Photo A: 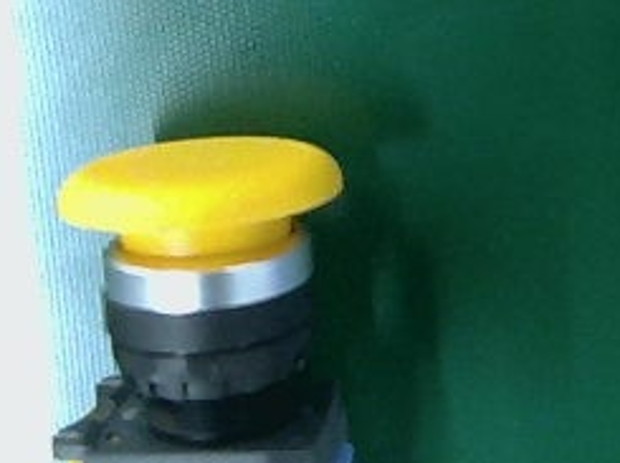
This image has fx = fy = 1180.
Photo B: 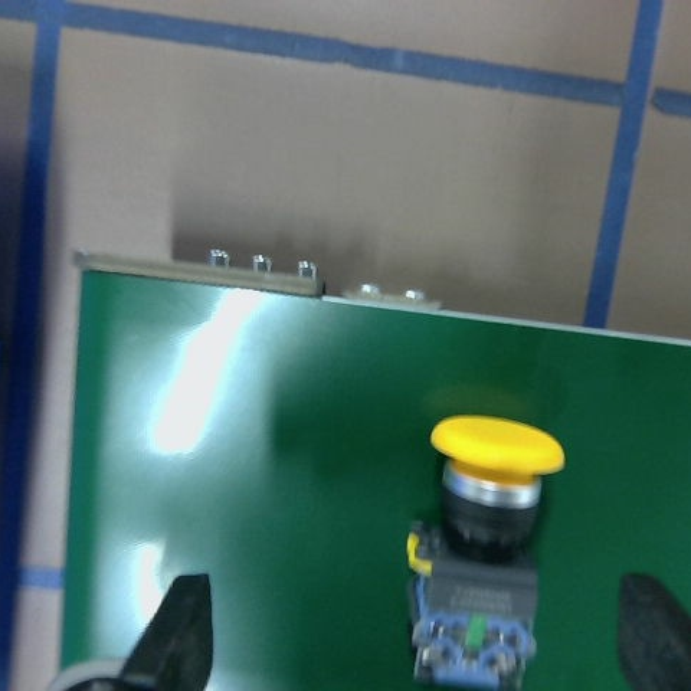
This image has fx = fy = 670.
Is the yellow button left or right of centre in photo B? right
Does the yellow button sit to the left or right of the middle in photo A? left
